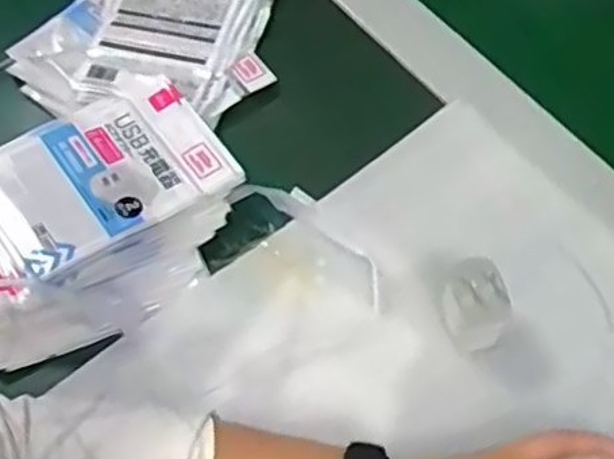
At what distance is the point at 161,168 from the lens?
0.536 m

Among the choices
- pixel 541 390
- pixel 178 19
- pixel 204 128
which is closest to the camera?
pixel 541 390

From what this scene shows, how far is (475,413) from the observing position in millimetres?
492

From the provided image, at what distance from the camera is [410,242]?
1.757 feet

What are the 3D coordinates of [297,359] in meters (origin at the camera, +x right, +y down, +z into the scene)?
(-0.006, 0.079, 0.500)

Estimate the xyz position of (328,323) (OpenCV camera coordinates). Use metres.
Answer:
(0.013, 0.058, 0.512)

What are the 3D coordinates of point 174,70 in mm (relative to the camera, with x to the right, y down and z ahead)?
(-96, -116, 596)

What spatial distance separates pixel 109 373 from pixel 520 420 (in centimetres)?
25.0

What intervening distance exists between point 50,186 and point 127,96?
89 millimetres

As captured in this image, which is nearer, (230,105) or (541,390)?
(541,390)

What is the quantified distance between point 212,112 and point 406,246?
0.571ft

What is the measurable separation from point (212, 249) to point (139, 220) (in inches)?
2.33

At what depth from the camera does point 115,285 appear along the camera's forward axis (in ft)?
1.722

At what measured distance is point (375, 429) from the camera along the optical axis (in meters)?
0.485

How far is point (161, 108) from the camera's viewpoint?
0.559 metres

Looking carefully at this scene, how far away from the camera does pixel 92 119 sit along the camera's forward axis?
21.69 inches

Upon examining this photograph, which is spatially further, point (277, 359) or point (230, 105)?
point (230, 105)

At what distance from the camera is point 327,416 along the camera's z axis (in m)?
0.484

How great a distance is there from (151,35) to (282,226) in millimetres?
189

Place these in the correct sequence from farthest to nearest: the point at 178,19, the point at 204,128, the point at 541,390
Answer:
1. the point at 178,19
2. the point at 204,128
3. the point at 541,390

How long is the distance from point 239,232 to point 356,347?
11.5 cm

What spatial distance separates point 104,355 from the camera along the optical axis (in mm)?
512
